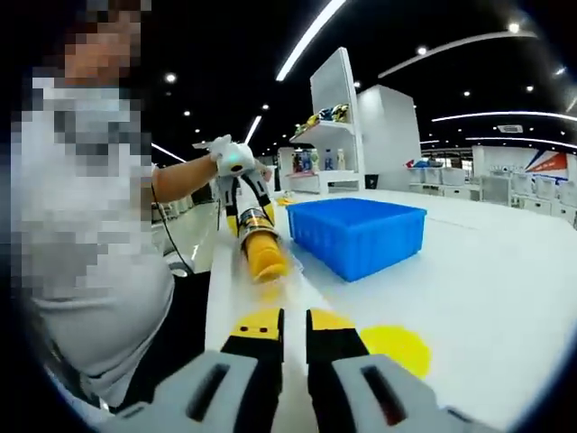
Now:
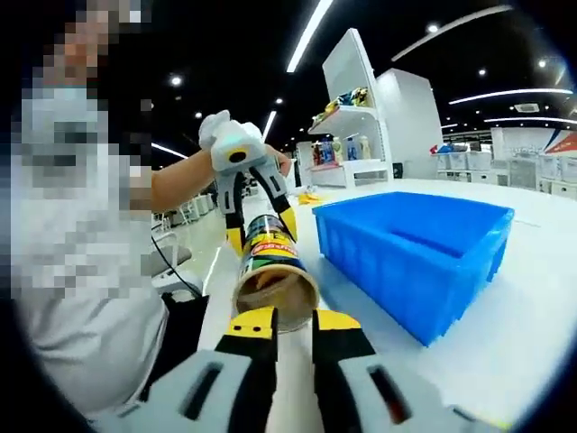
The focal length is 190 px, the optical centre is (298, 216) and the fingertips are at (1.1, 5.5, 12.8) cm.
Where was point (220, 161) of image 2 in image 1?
[224, 170]
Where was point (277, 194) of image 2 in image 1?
[261, 193]
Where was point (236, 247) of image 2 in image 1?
[233, 229]
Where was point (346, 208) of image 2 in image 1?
[313, 208]
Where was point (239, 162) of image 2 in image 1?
[237, 171]
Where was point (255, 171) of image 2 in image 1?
[246, 177]
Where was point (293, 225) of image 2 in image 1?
[272, 214]
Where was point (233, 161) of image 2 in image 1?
[233, 170]
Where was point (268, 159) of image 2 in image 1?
[255, 170]
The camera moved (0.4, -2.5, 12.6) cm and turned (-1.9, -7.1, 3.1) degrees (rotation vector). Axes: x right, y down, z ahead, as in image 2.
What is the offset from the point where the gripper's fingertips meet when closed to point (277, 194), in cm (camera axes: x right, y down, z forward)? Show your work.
In image 1: (261, 193)
Lens distortion: small
With the camera's turn undone = (261, 193) rotated by (1.9, 7.1, -3.1) degrees = (284, 188)
Parallax in x = 284 - 277 = 7 px, too small to triangulate
Estimated depth: about 26.6 cm
Right of the camera = (x - centre x) * depth / focal length = (277 - 298) * 26.6 / 190 = -2.9 cm
Down from the camera = (y - centre y) * depth / focal length = (194 - 216) * 26.6 / 190 = -3.1 cm
Offset = (right, down, depth) - fingertips = (-2.9, -3.1, 26.6) - (1.1, 5.5, 12.8) = (-4.0, -8.6, 13.8) cm
Between the fingers? no
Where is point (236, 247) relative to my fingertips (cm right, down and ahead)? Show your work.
In image 1: (233, 229)
Lens distortion: small
With the camera's turn undone = (233, 229) rotated by (1.9, 7.1, -3.1) degrees = (259, 225)
Parallax in x = 259 - 236 = 23 px
Pixels from centre = 259 - 298 = -39 px
Depth = (focal length * move right - pixels from centre * move ahead) / parallax = (190 * 0.4 - (-39) * 12.6) / 23 = (76 - (-491.4)) / 23 = 567.4 / 23 = 24.7 cm
Right of the camera: about -8.4 cm
Down from the camera: about 4.2 cm
Offset = (right, down, depth) - fingertips = (-8.4, 4.2, 24.7) - (1.1, 5.5, 12.8) = (-9.5, -1.3, 11.9) cm
Between the fingers? no
